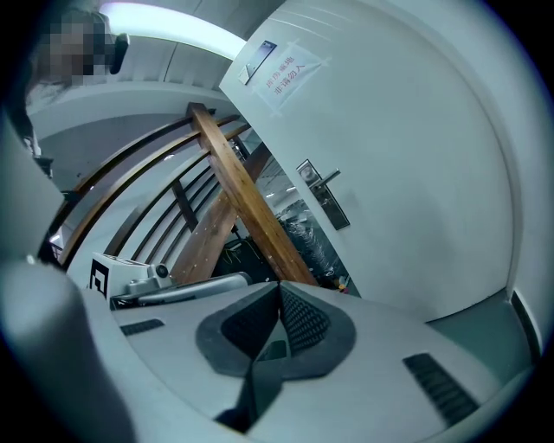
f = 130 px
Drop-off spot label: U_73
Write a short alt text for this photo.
Fisheye view past a gripper toward a wooden railing and a door with a metal handle.
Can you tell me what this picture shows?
It shows a wide-angle indoor view with dark gripper fingers at the bottom, wooden railings on the left, and a pale door with a paper notice on it.
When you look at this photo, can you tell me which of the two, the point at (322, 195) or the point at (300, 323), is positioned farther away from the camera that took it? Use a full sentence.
Between the point at (322, 195) and the point at (300, 323), the object deeper in the scene is the point at (322, 195).
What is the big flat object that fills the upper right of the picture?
a white door
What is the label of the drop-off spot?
U_73
